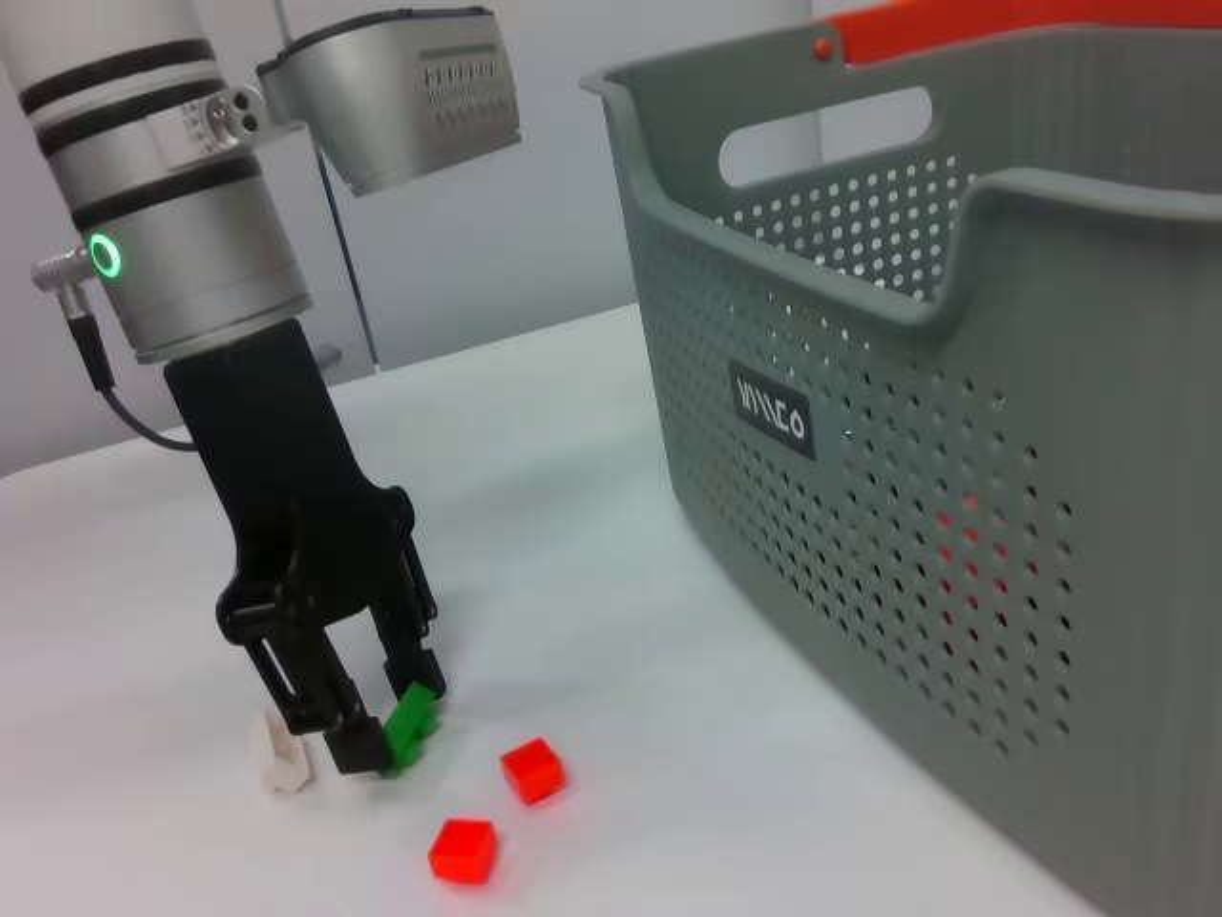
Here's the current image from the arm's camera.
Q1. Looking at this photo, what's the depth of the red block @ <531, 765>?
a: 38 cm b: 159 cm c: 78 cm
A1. a

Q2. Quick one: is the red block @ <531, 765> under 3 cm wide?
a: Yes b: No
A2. a

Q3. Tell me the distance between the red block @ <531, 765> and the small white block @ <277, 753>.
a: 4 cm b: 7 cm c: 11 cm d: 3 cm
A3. c

